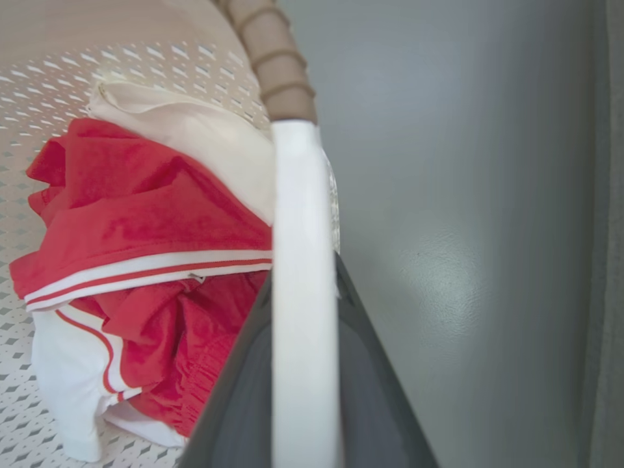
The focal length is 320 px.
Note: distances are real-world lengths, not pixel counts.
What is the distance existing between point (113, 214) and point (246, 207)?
63mm

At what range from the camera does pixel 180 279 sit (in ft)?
0.47

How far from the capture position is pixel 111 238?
0.461 feet

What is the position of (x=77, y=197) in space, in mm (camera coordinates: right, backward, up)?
(-120, -154, 18)

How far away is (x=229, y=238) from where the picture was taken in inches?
6.14

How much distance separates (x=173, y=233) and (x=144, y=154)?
48mm

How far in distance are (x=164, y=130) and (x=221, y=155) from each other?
0.04 m

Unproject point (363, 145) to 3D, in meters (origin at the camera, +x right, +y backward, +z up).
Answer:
(0.040, -0.254, 0.070)

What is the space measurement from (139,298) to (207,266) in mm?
37

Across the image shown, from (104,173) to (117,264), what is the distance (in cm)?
5.3

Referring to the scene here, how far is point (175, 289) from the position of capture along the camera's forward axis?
0.15m

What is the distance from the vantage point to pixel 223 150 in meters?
0.16

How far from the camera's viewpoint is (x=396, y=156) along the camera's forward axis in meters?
0.25

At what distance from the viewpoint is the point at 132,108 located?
0.17 m

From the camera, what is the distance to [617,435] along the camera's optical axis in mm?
156

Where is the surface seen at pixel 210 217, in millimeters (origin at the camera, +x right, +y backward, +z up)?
(-51, -158, 8)

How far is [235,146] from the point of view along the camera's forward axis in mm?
160
